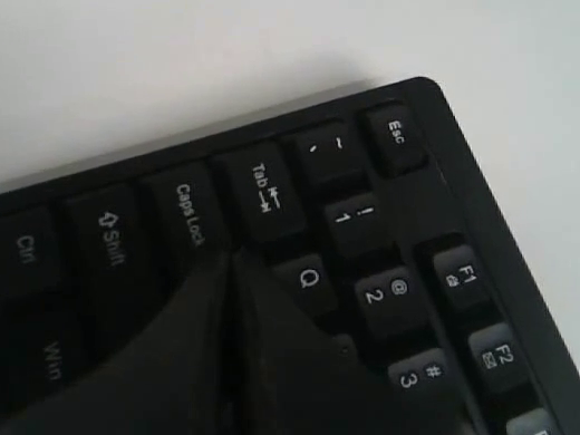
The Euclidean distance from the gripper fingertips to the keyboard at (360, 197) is four centimetres.
